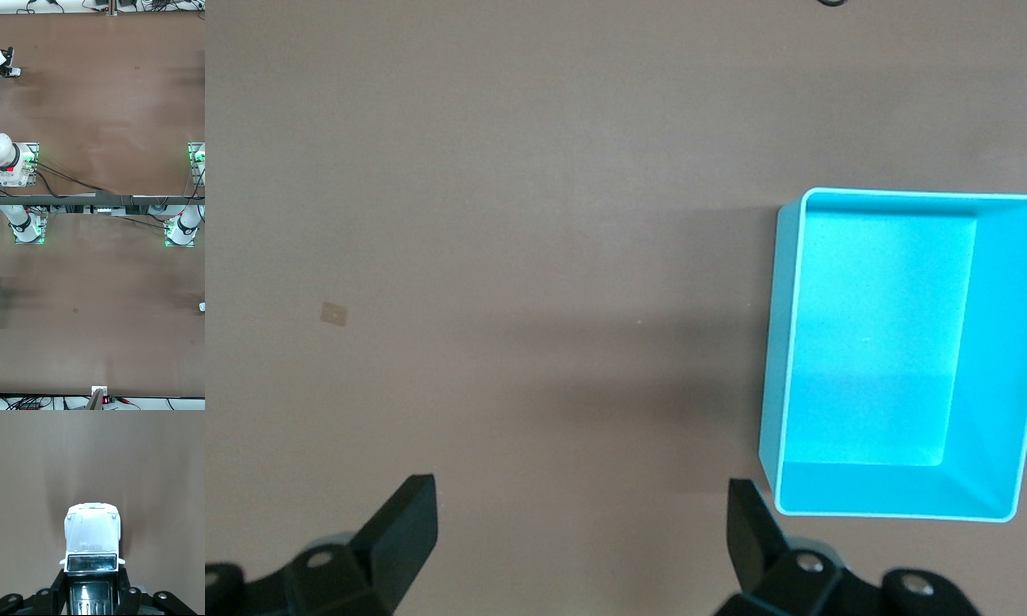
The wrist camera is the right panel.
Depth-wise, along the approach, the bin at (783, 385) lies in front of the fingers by 0.317 m.
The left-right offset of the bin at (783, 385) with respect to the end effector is 0.175 m right.
